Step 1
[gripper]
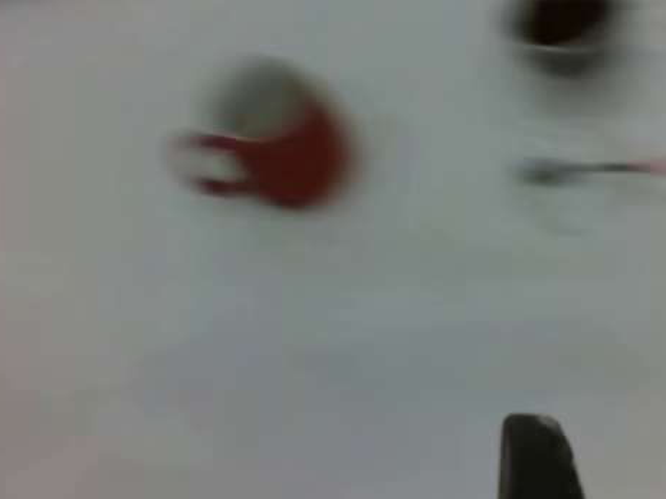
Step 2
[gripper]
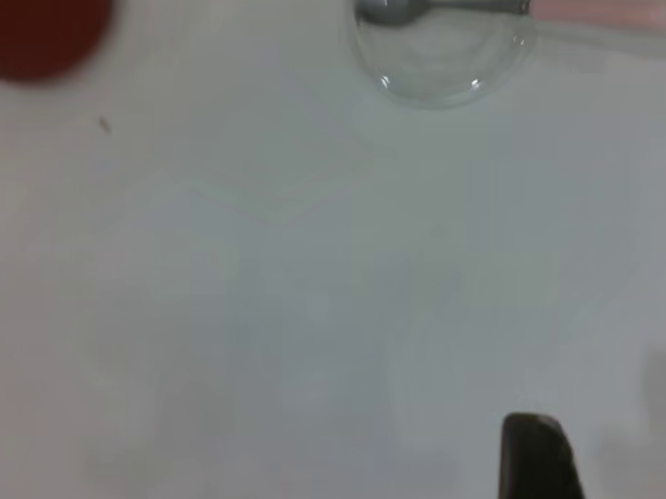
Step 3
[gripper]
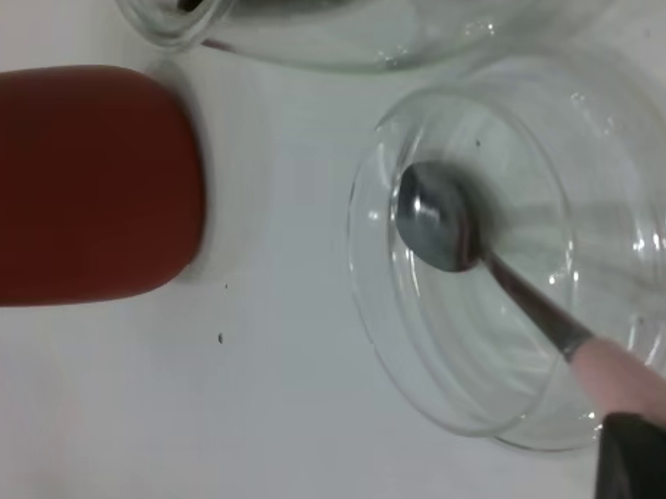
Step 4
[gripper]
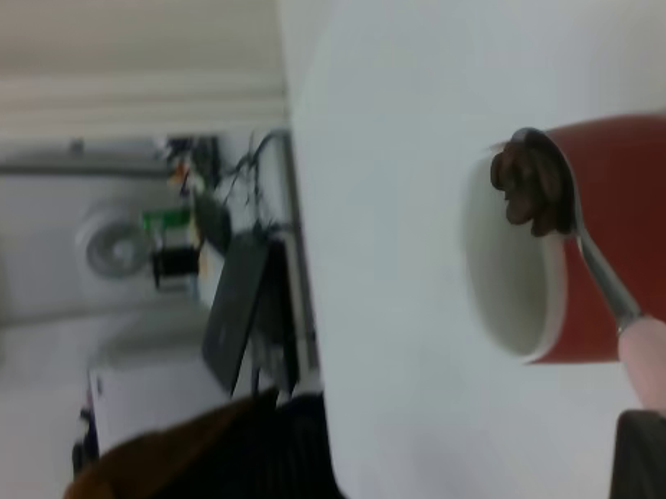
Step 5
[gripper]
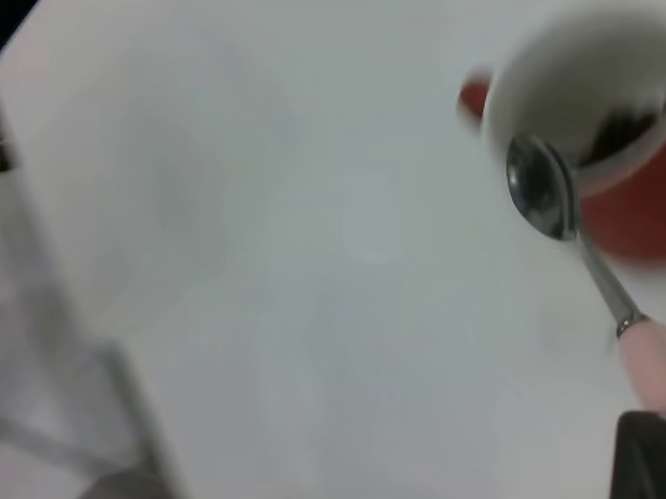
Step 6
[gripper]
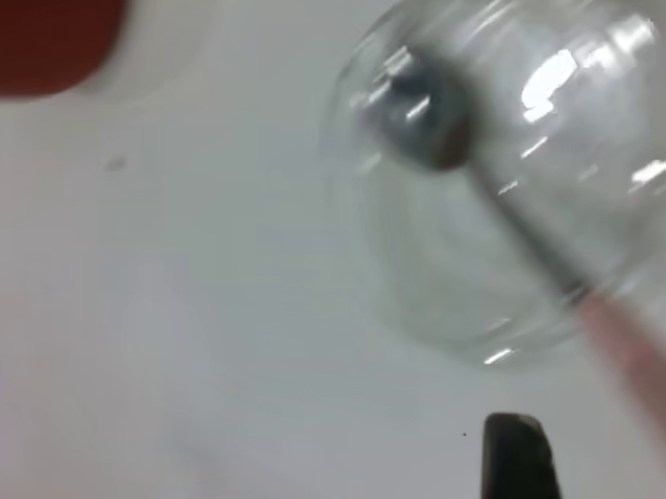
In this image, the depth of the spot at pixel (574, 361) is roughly 19.6 cm.
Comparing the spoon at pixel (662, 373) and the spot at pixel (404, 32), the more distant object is the spot at pixel (404, 32).
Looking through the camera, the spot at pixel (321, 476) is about 26.4 cm away.
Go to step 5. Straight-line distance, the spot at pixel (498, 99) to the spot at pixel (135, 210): 36.5 cm.
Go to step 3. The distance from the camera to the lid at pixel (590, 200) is 18.0 cm.
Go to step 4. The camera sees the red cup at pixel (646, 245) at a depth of 28.3 cm.
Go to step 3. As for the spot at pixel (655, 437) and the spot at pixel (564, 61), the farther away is the spot at pixel (564, 61).
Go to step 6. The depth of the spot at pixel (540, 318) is 20.0 cm.
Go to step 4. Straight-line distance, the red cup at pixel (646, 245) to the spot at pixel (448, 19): 27.6 cm.
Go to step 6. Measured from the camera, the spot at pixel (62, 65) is 31.1 cm away.
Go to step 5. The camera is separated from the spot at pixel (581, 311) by 37.0 cm.
